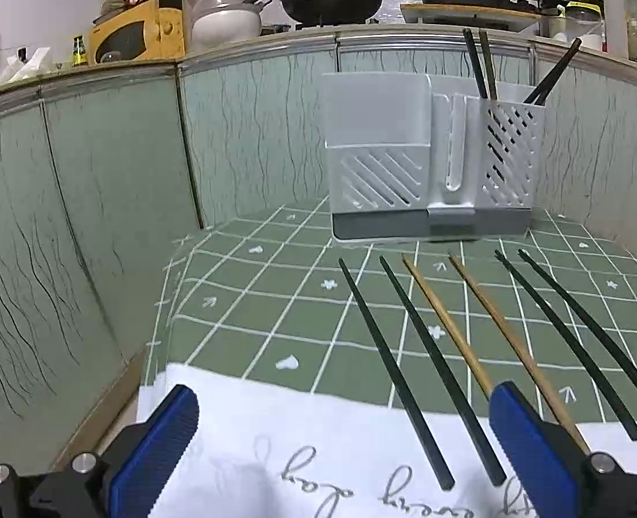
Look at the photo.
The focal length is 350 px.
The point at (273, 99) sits 32.1 in from the camera.
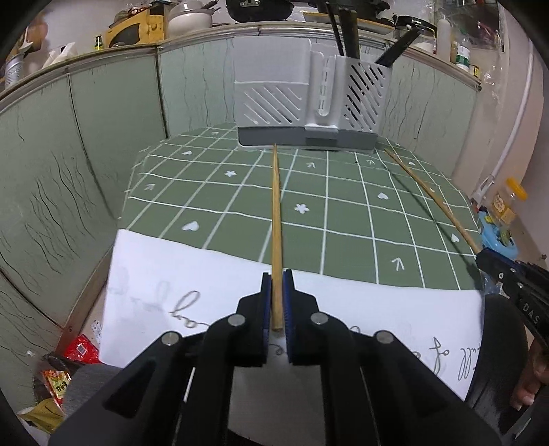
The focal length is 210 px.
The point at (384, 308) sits 5.3 in from the camera.
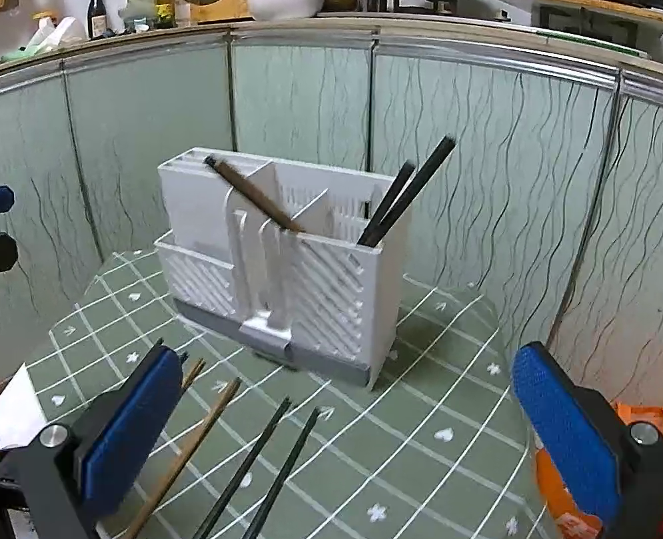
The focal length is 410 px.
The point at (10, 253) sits 6.0 in from the camera.
